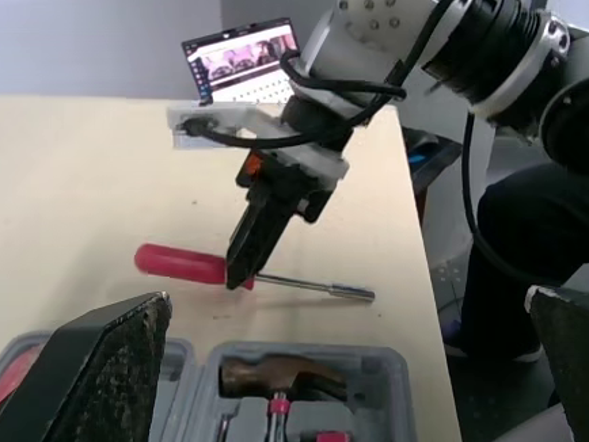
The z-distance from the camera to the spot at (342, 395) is 11.4 inches.
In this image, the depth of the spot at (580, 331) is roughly 3.3 inches.
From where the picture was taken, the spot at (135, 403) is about 3.2 inches away.
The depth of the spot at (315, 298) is 15.0 inches.
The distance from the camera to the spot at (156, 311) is 3.8 inches.
